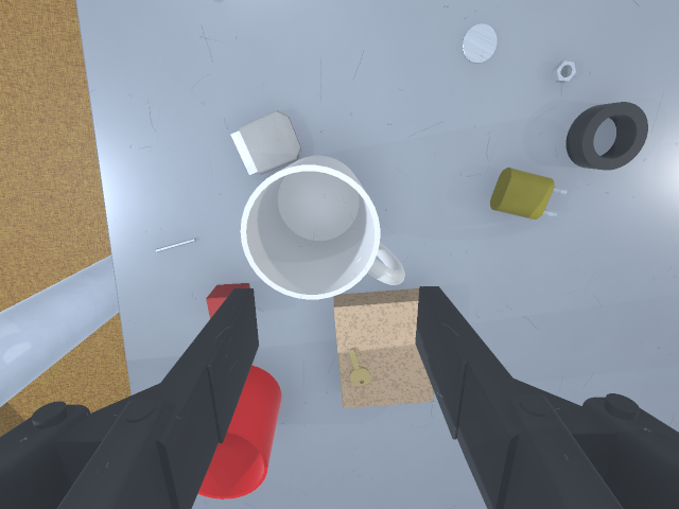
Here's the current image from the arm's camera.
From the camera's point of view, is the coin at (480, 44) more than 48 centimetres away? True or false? False.
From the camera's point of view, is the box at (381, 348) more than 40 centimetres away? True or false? False.
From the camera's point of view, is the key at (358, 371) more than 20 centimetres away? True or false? True.
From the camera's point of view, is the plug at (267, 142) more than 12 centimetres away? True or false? True.
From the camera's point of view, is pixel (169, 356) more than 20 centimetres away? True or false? True.
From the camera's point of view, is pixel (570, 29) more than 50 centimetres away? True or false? False.
